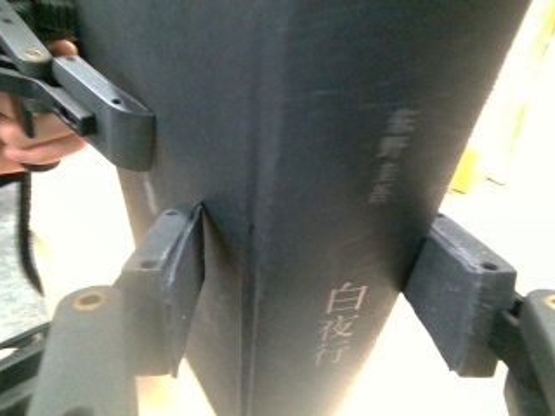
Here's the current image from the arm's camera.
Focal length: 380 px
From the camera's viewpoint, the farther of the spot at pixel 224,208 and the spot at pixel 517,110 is the spot at pixel 517,110.
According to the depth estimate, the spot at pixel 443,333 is 3.2 in from the camera.
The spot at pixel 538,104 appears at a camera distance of 10.0 in.
